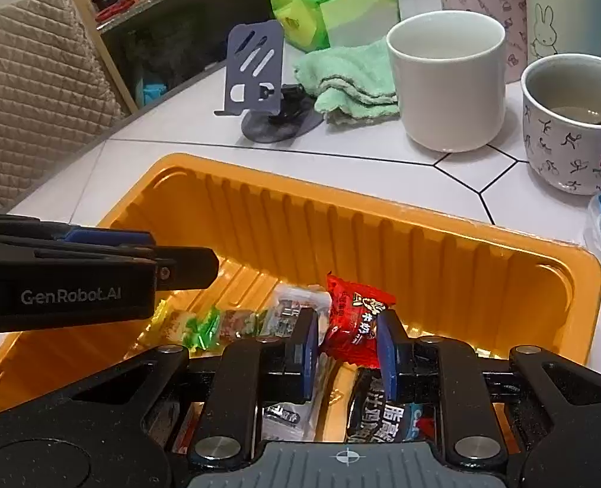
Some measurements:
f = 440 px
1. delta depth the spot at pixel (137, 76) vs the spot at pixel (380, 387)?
Approximately 76.1 cm
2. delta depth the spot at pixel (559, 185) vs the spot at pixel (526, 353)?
Approximately 16.0 cm
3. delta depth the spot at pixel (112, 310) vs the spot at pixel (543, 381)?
Approximately 5.4 cm
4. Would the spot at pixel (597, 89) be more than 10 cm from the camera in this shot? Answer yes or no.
Yes
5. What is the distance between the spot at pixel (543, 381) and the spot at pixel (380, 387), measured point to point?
Approximately 13.2 cm
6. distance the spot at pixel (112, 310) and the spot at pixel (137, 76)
Approximately 98.9 cm
